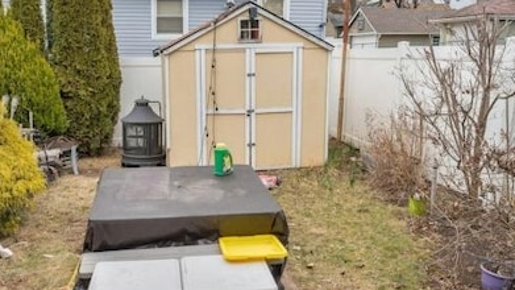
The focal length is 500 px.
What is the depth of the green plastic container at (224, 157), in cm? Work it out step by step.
Endpoints: (221, 142), (224, 176)
Actual span ≈ 33.6 cm
Span in pixels = √((224 - 221)² + (176 - 142)²) = 34 px
Depth = focal length · actual span / span in pixels = 500 · 33.6 / 34 = 494.1 cm
